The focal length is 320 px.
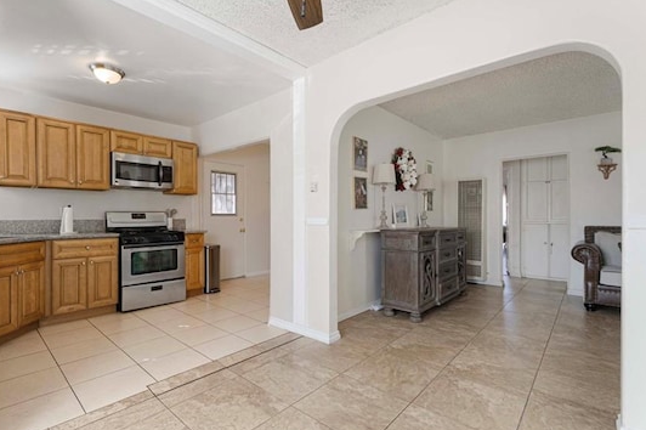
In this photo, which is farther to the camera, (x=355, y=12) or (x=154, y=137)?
(x=154, y=137)

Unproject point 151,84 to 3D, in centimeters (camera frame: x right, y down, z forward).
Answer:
(-186, -140, 332)

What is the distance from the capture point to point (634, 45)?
1.71 metres

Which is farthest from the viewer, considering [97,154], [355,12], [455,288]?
[455,288]

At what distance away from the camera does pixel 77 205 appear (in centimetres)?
388

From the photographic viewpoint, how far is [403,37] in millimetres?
2494

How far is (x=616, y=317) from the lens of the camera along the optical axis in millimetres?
3845

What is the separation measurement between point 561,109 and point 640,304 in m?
3.68

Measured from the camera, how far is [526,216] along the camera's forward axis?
626 cm

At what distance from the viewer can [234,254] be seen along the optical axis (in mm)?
5838

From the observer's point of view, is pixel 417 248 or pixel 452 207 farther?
pixel 452 207

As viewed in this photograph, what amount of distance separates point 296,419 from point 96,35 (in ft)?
10.2

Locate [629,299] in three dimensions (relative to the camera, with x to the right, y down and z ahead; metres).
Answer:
(1.52, 0.42, 1.71)

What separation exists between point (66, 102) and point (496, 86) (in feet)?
16.6

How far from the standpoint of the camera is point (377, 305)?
13.5 ft

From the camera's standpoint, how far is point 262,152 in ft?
20.5

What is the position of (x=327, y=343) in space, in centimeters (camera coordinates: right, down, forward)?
(3, 118, 293)

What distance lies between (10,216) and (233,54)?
3.22 m

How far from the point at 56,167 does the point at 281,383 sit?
11.5ft

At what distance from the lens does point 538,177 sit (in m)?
6.17

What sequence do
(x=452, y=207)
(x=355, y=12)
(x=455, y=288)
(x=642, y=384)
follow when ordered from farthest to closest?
(x=452, y=207), (x=455, y=288), (x=355, y=12), (x=642, y=384)

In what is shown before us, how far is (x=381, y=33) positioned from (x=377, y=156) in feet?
5.75

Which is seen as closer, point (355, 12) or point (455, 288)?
point (355, 12)
